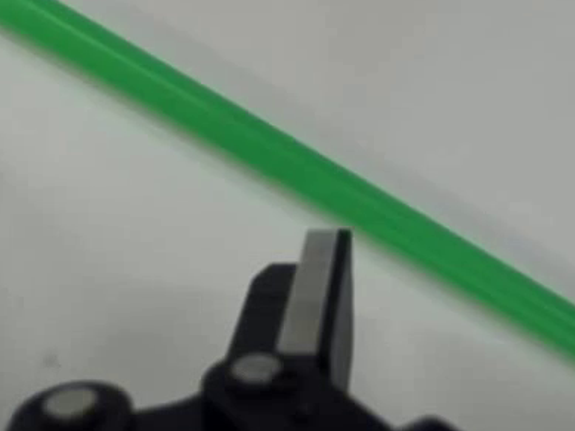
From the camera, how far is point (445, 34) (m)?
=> Looks like 0.173 m.
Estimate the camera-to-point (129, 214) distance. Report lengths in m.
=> Maybe 0.182 m.
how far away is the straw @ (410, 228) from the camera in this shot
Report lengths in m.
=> That's 0.175 m.
